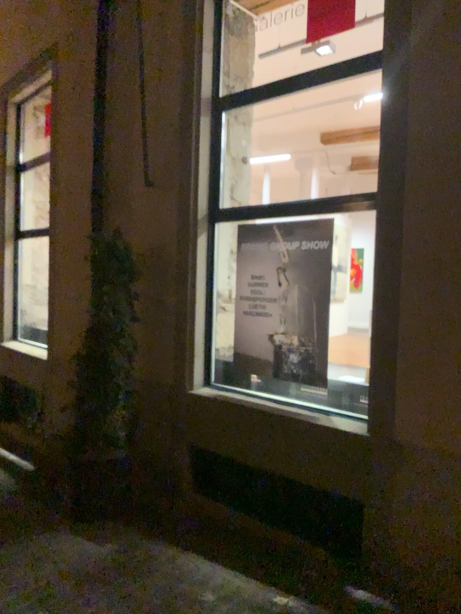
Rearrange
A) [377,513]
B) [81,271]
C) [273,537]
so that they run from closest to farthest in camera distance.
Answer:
[377,513], [273,537], [81,271]

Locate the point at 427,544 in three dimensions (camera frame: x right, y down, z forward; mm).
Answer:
(1040, 1285, 2715)

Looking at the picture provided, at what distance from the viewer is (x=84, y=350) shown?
401 centimetres

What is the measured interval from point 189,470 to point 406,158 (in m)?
2.76

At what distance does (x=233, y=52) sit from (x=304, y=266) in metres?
2.12

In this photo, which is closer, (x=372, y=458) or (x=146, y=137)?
(x=372, y=458)

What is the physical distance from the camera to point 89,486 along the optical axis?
12.7 ft

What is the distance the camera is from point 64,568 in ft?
10.3

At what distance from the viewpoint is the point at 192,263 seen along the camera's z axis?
3.98m

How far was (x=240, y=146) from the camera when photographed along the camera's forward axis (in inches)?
174

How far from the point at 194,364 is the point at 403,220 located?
197cm

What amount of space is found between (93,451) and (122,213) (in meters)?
2.00

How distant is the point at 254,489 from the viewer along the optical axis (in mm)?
3740

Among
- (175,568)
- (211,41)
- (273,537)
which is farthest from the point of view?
(211,41)

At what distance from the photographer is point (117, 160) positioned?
4.61 meters

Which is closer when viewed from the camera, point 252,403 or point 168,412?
point 252,403

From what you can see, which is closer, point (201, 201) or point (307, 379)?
point (307, 379)

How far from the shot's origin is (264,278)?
149 inches

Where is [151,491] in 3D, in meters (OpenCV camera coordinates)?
(-0.62, 1.51, 4.07)

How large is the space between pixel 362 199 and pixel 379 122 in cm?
52

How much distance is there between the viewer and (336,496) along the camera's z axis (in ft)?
10.7

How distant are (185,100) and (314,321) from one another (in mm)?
2017

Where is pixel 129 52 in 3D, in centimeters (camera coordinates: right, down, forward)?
(-88, -217, 453)
